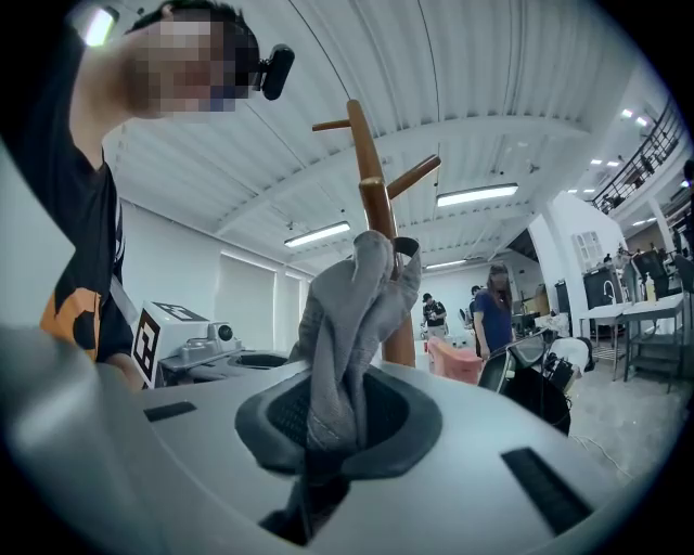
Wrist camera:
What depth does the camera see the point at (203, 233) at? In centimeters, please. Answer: 233.7 centimeters
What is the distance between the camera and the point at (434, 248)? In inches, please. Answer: 159.7 inches
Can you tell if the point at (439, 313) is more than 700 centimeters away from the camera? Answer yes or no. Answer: no
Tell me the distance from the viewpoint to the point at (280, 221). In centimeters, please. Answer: 264.8 centimeters
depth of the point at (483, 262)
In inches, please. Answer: 159.1 inches
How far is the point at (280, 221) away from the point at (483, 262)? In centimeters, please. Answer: 546.1 centimeters
